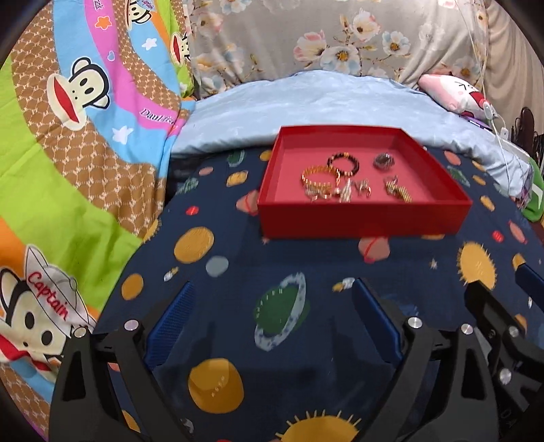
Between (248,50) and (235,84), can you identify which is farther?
(235,84)

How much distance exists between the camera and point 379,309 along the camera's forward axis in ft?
0.26

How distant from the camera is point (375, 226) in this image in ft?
0.64

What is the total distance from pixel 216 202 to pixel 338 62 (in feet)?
3.52

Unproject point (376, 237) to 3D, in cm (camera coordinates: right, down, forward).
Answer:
(11.3, 1.8, 20.6)

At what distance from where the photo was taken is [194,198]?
12.48 inches

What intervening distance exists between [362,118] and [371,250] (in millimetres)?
368

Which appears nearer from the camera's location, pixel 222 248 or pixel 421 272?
pixel 421 272

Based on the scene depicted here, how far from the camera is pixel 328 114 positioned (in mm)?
448

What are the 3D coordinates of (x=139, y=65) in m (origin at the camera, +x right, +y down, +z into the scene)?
(-0.456, -0.535, 0.459)

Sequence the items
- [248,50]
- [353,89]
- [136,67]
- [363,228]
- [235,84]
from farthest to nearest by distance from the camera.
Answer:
[235,84] > [248,50] > [353,89] > [136,67] > [363,228]

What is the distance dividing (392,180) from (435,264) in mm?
156

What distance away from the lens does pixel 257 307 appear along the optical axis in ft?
0.56

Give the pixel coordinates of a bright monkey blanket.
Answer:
(85, 102)

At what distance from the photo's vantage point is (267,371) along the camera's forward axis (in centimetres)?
12.7

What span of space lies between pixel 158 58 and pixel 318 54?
784 mm

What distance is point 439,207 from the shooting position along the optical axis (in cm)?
16.3

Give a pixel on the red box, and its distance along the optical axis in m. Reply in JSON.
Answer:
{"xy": [364, 218], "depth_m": 0.188}

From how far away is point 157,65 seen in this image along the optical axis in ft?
1.68
